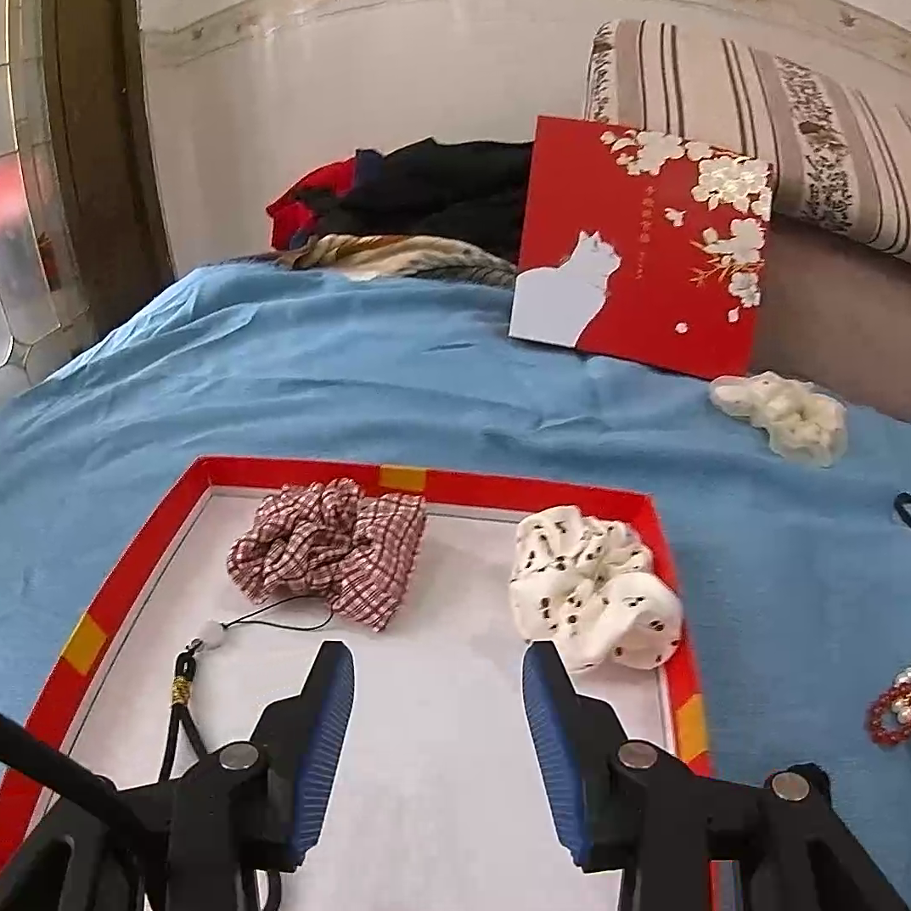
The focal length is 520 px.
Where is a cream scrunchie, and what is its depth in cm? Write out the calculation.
Location: (587, 590)
Edges: (509, 589), (670, 589)
Size in the image = 670 − 509 = 161 px
True size ≈ 6.4 cm
Depth = focal length × true size / size in the image = 520 × 6.4 / 161 = 20.7 cm
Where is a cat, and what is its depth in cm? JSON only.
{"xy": [554, 306], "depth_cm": 44.9}
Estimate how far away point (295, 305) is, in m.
0.52
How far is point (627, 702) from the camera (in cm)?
19.9
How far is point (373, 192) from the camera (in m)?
0.64
